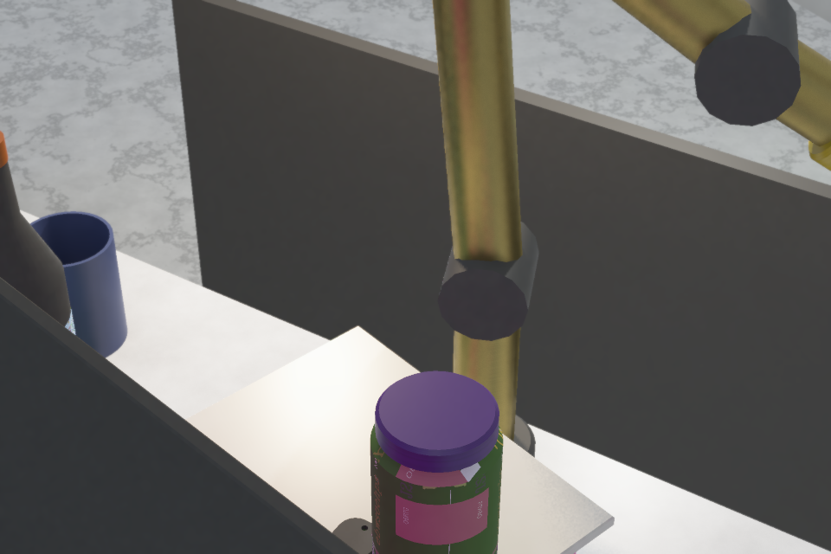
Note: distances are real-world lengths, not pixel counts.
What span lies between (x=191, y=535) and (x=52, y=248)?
0.72 m

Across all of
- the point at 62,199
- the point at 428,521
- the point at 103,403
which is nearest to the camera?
the point at 103,403

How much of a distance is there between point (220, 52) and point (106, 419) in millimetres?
1039

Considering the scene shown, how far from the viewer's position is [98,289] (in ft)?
3.99

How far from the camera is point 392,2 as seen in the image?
352.7cm

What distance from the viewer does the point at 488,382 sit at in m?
1.06

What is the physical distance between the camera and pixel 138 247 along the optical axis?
272.8cm

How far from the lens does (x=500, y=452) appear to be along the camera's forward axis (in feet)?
2.36

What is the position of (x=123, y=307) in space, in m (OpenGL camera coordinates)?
(-0.252, -0.026, -1.263)

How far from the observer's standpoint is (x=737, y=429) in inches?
57.72

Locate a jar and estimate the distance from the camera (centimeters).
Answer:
(435, 467), 69.6 centimeters

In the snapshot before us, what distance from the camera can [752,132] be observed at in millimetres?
3059

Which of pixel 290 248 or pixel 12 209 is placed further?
pixel 290 248

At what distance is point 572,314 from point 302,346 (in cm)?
35.2

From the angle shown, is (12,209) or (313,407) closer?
(313,407)

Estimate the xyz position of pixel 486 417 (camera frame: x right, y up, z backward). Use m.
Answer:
(0.035, -0.068, -0.710)

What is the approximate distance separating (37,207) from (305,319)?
1250mm

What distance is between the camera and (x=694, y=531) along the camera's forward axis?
1.10m
